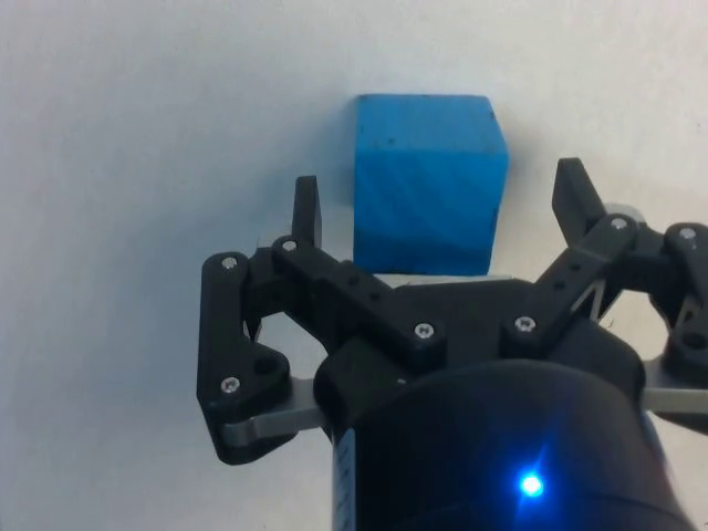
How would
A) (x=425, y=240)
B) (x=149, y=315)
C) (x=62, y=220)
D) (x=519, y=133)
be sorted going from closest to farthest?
(x=425, y=240) → (x=519, y=133) → (x=62, y=220) → (x=149, y=315)

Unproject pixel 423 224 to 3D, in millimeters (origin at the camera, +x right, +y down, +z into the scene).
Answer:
(23, -18, 227)

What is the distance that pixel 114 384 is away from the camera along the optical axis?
34.9 cm

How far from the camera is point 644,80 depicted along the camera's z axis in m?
0.248

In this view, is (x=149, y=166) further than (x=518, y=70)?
Yes

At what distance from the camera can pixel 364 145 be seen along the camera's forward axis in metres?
0.217

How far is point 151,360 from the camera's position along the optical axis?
0.338 m

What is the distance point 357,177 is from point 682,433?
24.9 centimetres

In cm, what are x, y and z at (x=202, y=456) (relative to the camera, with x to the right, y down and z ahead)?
(-8.6, 10.1, 38.1)

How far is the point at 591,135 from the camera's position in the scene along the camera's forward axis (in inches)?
10.27

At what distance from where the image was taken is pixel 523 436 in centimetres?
10.7

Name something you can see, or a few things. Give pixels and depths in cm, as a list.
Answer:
- cube (430, 183): 21.9 cm

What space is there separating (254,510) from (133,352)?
0.137 metres

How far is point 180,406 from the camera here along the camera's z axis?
0.357m

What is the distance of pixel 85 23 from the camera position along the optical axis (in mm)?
242

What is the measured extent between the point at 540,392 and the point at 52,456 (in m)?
0.347

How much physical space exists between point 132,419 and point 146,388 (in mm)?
26

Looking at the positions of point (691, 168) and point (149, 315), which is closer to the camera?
point (691, 168)
